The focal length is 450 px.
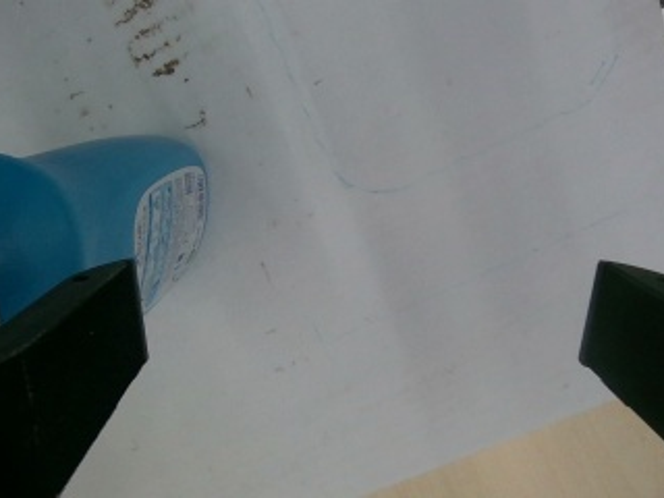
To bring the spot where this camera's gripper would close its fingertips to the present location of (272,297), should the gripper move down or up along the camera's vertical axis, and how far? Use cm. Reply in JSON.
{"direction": "down", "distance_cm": 2.4}

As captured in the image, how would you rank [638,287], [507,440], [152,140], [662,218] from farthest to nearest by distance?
[507,440]
[662,218]
[152,140]
[638,287]

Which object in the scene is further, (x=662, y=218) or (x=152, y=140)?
(x=662, y=218)

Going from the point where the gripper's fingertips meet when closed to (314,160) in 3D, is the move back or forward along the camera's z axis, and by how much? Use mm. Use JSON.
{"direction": "forward", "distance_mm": 153}

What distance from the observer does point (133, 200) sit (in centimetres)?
15.3

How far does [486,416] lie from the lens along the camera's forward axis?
1.021ft

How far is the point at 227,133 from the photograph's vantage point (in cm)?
26.0

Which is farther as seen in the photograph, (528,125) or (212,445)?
(212,445)

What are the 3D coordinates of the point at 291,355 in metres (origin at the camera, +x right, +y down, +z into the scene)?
(-0.027, 0.070, 0.295)

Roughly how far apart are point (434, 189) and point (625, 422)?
0.707 feet

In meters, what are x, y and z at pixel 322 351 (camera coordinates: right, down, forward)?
(-0.006, 0.067, 0.295)

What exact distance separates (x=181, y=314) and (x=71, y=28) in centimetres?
17.6

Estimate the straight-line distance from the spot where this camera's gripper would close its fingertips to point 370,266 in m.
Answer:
0.171

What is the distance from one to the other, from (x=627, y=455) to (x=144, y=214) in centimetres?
35.8

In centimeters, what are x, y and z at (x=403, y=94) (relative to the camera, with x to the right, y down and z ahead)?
(4.1, -8.8, 25.9)

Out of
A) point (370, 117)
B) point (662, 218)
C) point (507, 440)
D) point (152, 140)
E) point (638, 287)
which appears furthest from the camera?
point (507, 440)

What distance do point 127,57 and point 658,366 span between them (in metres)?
0.272

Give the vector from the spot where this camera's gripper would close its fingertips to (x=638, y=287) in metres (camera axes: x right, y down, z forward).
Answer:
(0.050, 0.001, -0.029)

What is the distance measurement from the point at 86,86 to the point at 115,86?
17 mm

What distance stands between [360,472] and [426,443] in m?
0.051

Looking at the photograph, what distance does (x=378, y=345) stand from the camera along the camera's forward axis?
296 millimetres

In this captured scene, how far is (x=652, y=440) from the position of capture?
1.054ft

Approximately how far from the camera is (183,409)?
302 mm

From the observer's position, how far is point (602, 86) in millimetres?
262

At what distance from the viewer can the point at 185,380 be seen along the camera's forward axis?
0.297 metres

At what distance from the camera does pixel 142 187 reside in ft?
0.540

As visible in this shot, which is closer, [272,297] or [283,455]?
[272,297]
